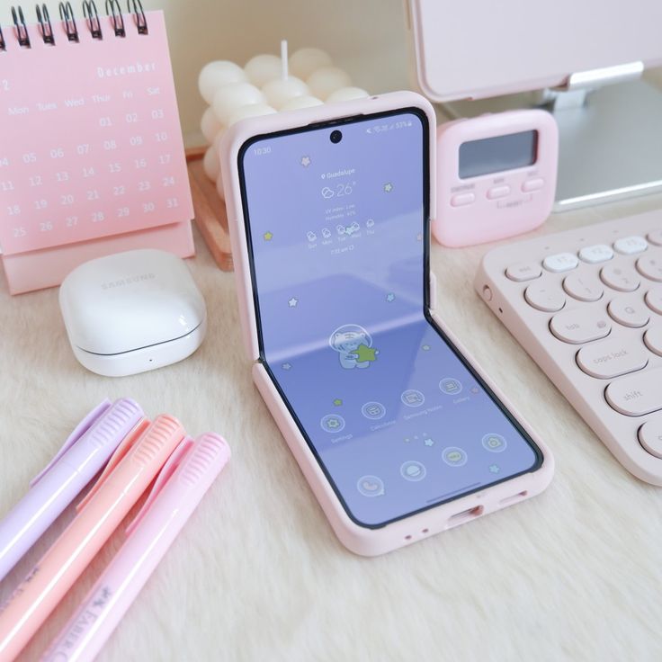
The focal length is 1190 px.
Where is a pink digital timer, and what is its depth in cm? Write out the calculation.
Position in the image: (494, 176)
Edges: (443, 245), (542, 111)
Span in the image = √((542 - 443)² + (245 - 111)²) = 167 px
True span ≈ 6.7 cm
Depth = focal length · true span / span in the image = 1190 · 6.7 / 167 = 47.7 cm
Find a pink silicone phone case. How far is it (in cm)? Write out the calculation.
Position in the image: (271, 394)
Edges: (267, 117), (422, 534)
Span in the image = √((422 - 267)² + (534 - 117)²) = 445 px
True span ≈ 14.5 cm
Depth = focal length · true span / span in the image = 1190 · 14.5 / 445 = 38.8 cm
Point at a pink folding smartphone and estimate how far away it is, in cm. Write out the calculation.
Position in the image: (365, 326)
Edges: (293, 113), (433, 531)
Span in the image = √((433 - 293)² + (531 - 113)²) = 441 px
True span ≈ 15.1 cm
Depth = focal length · true span / span in the image = 1190 · 15.1 / 441 = 40.7 cm
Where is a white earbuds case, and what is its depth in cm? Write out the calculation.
Position in the image: (133, 312)
Edges: (63, 316), (205, 307)
Span in the image = √((205 - 63)² + (316 - 307)²) = 142 px
True span ≈ 5.1 cm
Depth = focal length · true span / span in the image = 1190 · 5.1 / 142 = 42.7 cm
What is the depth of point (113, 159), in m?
0.455
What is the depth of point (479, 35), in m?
0.474
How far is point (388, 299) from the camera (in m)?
0.437
